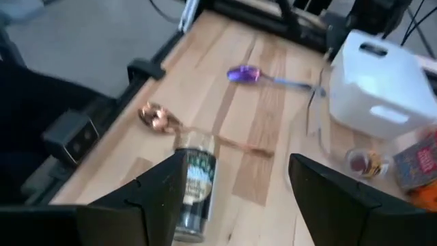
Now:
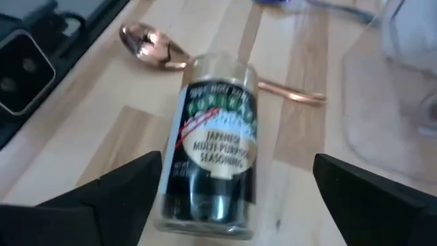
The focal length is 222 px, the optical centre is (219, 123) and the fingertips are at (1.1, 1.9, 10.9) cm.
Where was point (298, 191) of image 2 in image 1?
[245, 216]
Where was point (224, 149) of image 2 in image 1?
[189, 187]
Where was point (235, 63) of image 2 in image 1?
[203, 137]
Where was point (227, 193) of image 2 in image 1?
[191, 212]
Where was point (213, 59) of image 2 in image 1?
[190, 134]
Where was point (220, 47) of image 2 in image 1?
[203, 114]
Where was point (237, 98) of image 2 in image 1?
[201, 158]
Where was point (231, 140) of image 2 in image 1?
[194, 182]
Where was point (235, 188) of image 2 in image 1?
[195, 210]
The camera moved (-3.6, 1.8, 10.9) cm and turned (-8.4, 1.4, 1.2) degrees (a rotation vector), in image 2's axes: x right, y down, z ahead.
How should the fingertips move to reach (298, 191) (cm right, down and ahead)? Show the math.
Match in image 1: (245, 216)
Lens distortion: small
With the camera's turn undone = (245, 216) rotated by (8.4, -1.4, -1.2) degrees = (240, 179)
Shift in x = 240 - 298 = -58 px
Pixels from centre = 240 - 219 = 21 px
Depth = (focal length · move right - pixels from centre · move ahead) / shift = (222 · (-3.6) - 21 · 10.9) / (-58) = (-799.2 - 228.9) / (-58) = -1028.1 / (-58) = 17.7 cm
Right of the camera = (x - centre x) · depth / focal length = (298 - 219) · 17.7 / 222 = 6.3 cm
Down from the camera = (y - centre y) · depth / focal length = (191 - 123) · 17.7 / 222 = 5.4 cm
Offset = (right, down, depth) - fingertips = (6.3, 5.4, 17.7) - (1.1, 1.9, 10.9) = (5.2, 3.5, 6.8) cm
Between the fingers? no
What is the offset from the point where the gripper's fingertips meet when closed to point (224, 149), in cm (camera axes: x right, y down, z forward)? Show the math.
Match in image 1: (189, 187)
Lens distortion: small
With the camera's turn undone = (189, 187) rotated by (8.4, -1.4, -1.2) degrees = (185, 154)
Shift in x = 185 - 224 = -39 px
Pixels from centre = 185 - 219 = -34 px
Depth = (focal length · move right - pixels from centre · move ahead) / shift = (222 · (-3.6) - (-34) · 10.9) / (-39) = (-799.2 - (-370.6)) / (-39) = -428.6 / (-39) = 11.0 cm
Right of the camera = (x - centre x) · depth / focal length = (224 - 219) · 11.0 / 222 = 0.2 cm
Down from the camera = (y - centre y) · depth / focal length = (149 - 123) · 11.0 / 222 = 1.3 cm
Offset = (right, down, depth) - fingertips = (0.2, 1.3, 11.0) - (1.1, 1.9, 10.9) = (-0.9, -0.6, 0.1) cm
Between the fingers? yes
